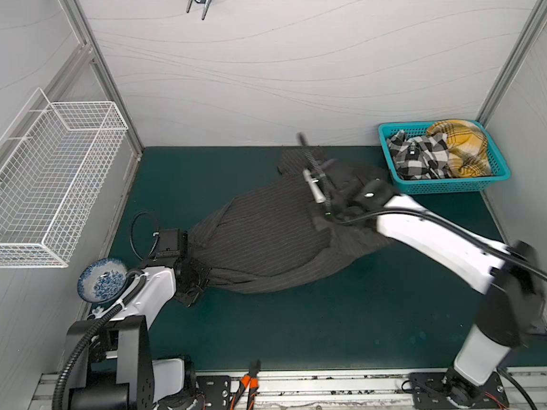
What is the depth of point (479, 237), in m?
0.502
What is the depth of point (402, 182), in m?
1.039
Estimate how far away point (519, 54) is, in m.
0.988
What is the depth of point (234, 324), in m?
0.865
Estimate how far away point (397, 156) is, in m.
1.105
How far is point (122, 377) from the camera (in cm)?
42.0
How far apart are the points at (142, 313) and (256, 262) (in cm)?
48.1
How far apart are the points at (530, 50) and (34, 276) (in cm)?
136.9
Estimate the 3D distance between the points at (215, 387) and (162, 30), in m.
0.896
